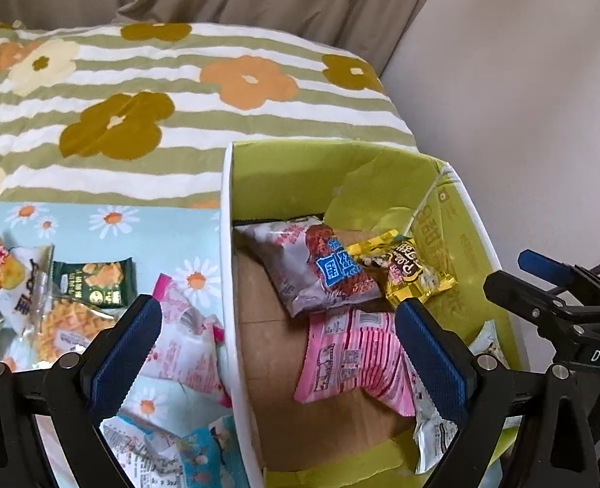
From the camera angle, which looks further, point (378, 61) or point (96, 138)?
point (378, 61)

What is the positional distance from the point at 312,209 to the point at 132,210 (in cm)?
21.4

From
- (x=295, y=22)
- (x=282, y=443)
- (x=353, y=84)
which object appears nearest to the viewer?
(x=282, y=443)

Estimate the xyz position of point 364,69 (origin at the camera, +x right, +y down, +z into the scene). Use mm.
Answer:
(259, -659, 987)

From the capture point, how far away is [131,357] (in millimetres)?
82

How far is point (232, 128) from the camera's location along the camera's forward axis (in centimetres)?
66.5

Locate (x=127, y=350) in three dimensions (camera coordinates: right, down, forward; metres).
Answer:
(-0.054, 0.036, 0.081)

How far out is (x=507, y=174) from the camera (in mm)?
685

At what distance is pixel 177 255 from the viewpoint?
0.301 m

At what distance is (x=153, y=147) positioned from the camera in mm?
570

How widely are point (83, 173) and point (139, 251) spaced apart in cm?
35.8

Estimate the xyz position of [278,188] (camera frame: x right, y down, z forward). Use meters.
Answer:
(-0.019, -0.051, 0.272)

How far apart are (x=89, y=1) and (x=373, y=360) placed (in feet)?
4.984

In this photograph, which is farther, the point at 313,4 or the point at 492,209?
the point at 313,4

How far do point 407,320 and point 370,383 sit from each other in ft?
0.572

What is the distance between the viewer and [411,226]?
0.370m

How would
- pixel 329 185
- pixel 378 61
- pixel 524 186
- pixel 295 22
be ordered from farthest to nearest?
pixel 378 61, pixel 295 22, pixel 524 186, pixel 329 185

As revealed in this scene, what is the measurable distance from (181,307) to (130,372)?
16.4 cm

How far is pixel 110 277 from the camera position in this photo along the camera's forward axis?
25.6cm

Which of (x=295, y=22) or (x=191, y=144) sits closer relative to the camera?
(x=191, y=144)

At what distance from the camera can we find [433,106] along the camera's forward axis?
944 mm

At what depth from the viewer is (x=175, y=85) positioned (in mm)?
678

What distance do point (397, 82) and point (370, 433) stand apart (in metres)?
1.295
